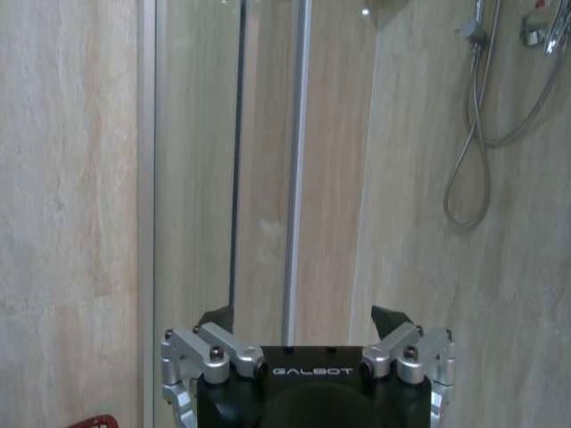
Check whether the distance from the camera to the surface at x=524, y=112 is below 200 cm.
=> yes
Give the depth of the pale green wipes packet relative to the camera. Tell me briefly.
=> I don't see the pale green wipes packet anywhere in the frame.
